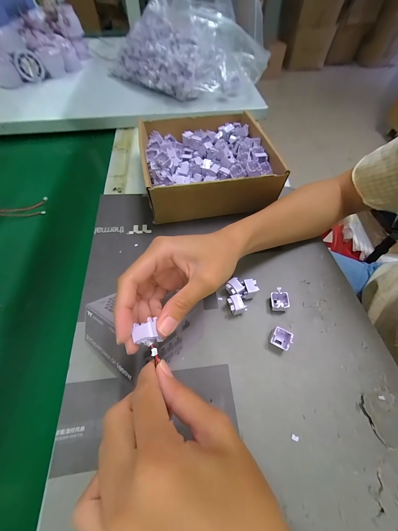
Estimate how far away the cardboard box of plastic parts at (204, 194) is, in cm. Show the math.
Edge pixels: (142, 171), (290, 171)
Actual span ≈ 25.9 cm
Span in the image = 290 - 142 = 148 px
Focal length ≈ 210 px
Distance = focal length · actual span / span in the image = 210 · 25.9 / 148 = 36.8 cm
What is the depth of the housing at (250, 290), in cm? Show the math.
Edge pixels: (250, 278), (250, 299)
Actual span ≈ 2.6 cm
Span in the image = 299 - 278 = 21 px
Distance = focal length · actual span / span in the image = 210 · 2.6 / 21 = 26.0 cm
